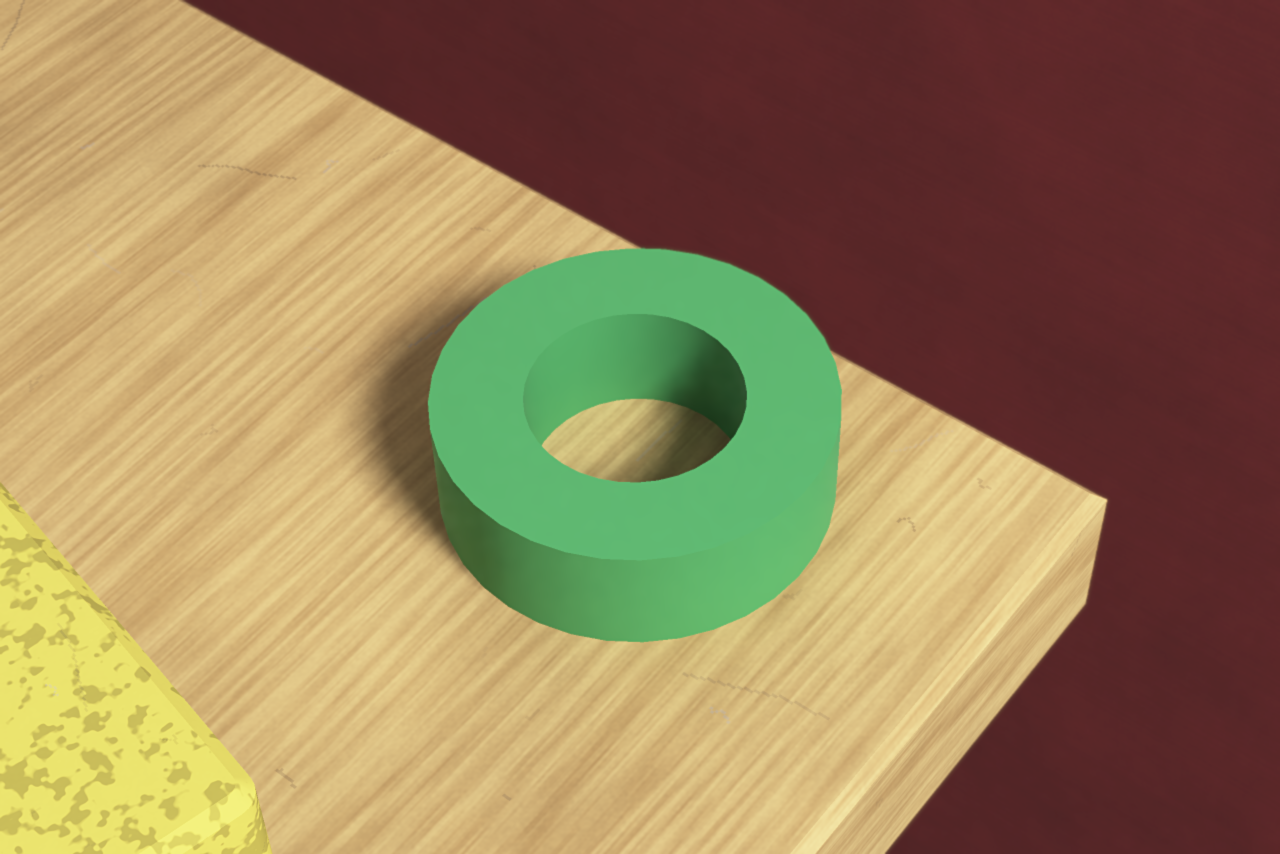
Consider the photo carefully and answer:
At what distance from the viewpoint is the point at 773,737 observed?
0.326m

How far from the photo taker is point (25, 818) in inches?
10.79

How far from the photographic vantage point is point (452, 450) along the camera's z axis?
1.099ft

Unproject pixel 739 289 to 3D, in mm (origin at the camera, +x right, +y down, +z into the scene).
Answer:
(15, -20, 354)

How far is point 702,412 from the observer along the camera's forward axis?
363 millimetres

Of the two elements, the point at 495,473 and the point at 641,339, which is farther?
the point at 641,339

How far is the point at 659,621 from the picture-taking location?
33.3cm

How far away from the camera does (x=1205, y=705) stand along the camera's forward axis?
0.858 metres

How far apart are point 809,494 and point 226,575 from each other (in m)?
0.085

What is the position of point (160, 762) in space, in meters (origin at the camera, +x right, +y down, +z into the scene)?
(-0.056, 0.039, 0.279)

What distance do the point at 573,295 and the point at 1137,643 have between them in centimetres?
55.0

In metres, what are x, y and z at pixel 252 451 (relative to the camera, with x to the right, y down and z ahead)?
(-0.058, 0.004, 0.361)

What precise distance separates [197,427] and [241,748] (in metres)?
0.059

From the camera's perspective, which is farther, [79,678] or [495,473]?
[495,473]

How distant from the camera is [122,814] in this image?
274 mm

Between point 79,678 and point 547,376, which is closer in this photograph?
point 79,678

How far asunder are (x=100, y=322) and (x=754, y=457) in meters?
0.113

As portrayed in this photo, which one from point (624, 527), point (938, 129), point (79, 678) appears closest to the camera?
point (79, 678)

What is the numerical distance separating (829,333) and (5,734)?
60.1cm

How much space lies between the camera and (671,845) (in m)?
0.315

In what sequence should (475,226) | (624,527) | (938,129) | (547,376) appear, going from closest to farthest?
1. (624,527)
2. (547,376)
3. (475,226)
4. (938,129)

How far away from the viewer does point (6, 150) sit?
1.328ft

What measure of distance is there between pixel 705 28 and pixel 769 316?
462 mm
